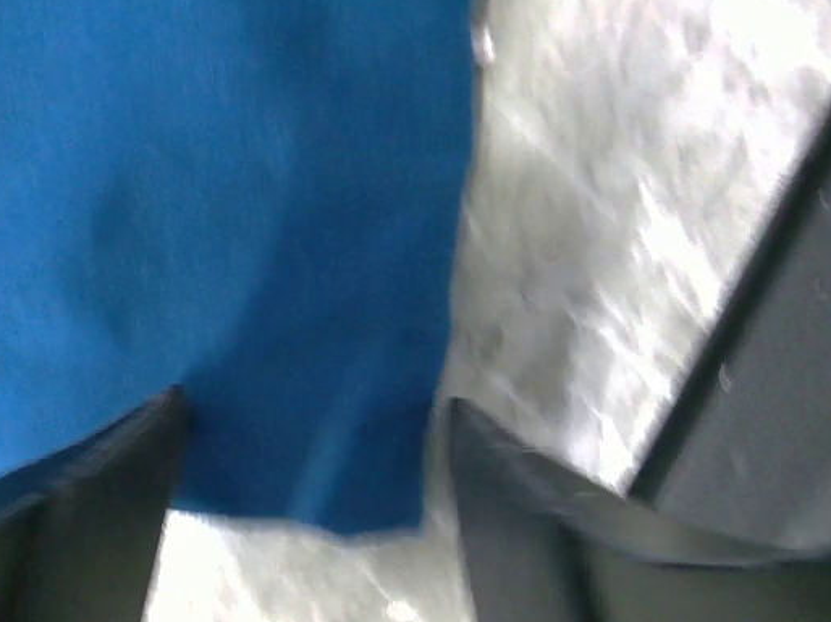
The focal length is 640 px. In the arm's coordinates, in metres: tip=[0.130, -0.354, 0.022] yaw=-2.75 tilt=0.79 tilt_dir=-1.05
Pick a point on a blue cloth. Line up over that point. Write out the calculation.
Blue cloth: pixel (126, 168)
Where the gripper would land: (316, 405)
Error right in the image ≈ -0.043 m
Error up in the image ≈ 0.056 m
Image right, in the arm's axes = (cos(yaw), sin(yaw)) = (cos(-2.75), sin(-2.75)) = (-0.924, -0.382)
Image up, in the arm's axes = (-sin(yaw), cos(yaw)) = (0.382, -0.924)
Move = error right · image right + error up · image up = -0.043 · (-0.924, -0.382) + 0.056 · (0.382, -0.924) = (0.061, -0.035) m
Goal = tip + move = (0.130, -0.354) + (0.061, -0.035) = (0.191, -0.389) m
Distance to move = √(0.061² + (-0.035)²) = 0.070 m
Lined up before moving (within 0.02 m)? 0.070 ≥ 0.02, so no
